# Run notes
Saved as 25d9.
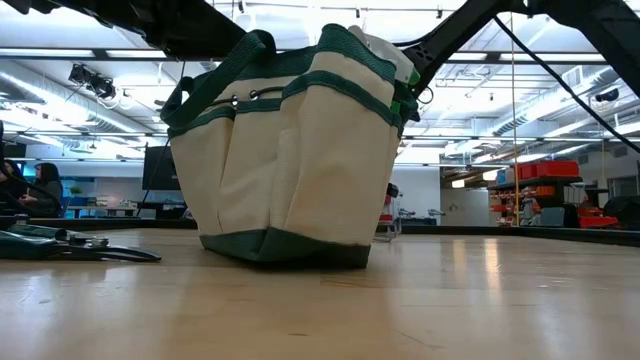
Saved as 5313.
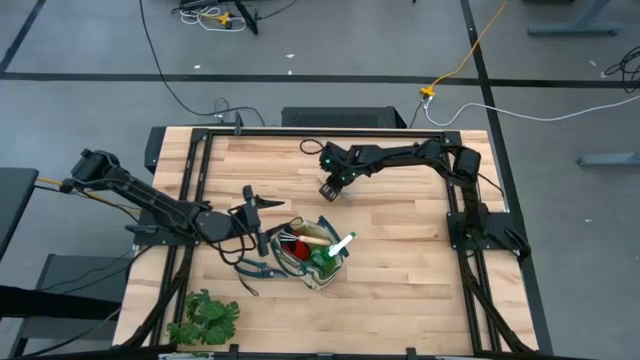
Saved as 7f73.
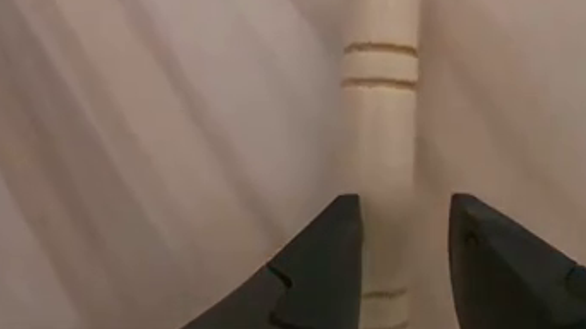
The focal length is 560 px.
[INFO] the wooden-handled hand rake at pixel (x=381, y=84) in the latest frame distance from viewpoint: 107 millimetres
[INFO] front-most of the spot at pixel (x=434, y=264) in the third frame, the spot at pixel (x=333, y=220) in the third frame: the spot at pixel (x=333, y=220) in the third frame
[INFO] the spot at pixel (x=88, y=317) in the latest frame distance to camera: 137 millimetres
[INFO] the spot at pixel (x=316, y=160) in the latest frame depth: 123 millimetres
